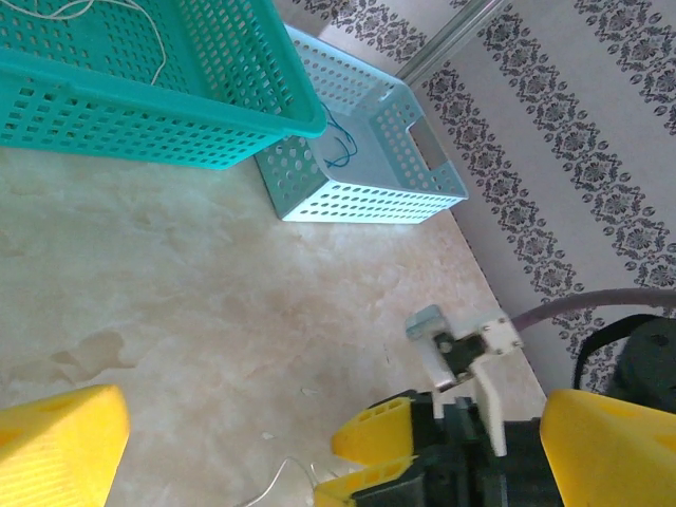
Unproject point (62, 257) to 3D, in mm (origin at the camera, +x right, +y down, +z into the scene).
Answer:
(-170, 0, 262)

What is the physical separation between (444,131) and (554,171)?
22.2 centimetres

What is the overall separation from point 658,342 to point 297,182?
289 mm

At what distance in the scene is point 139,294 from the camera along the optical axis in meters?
0.284

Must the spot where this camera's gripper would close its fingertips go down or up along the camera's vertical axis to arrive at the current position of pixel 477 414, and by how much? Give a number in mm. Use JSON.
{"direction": "down", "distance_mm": 61}

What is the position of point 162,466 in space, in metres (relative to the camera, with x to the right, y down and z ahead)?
(-0.100, 0.124, 0.243)

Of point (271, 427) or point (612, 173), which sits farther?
point (612, 173)

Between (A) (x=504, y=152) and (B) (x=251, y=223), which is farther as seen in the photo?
(A) (x=504, y=152)

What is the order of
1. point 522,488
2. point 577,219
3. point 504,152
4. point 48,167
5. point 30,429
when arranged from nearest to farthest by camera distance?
point 30,429
point 522,488
point 48,167
point 577,219
point 504,152

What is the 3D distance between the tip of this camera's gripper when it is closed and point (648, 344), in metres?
0.171

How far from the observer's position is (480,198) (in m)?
0.764

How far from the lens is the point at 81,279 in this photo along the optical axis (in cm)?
26.3

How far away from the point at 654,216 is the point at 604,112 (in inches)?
6.79

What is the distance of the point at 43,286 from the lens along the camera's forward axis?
9.70 inches

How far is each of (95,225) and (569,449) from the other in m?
0.299

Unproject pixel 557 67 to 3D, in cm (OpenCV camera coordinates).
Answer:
(36.9, -31.0, 67.1)

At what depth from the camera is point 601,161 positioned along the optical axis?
633mm

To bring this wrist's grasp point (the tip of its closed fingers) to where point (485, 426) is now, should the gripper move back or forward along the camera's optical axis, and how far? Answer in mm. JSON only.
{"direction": "forward", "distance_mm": 140}

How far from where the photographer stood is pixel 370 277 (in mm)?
470

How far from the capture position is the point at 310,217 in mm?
428

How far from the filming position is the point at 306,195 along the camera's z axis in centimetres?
38.0

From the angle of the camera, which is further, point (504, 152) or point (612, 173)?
point (504, 152)

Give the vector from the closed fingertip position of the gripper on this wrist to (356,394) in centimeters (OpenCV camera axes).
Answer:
(2.2, 8.9, 27.8)

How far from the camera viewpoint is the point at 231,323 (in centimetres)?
32.2

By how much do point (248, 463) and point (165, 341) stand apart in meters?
0.099

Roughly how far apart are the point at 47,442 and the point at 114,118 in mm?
238

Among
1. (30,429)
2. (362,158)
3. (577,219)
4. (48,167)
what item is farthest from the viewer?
(577,219)
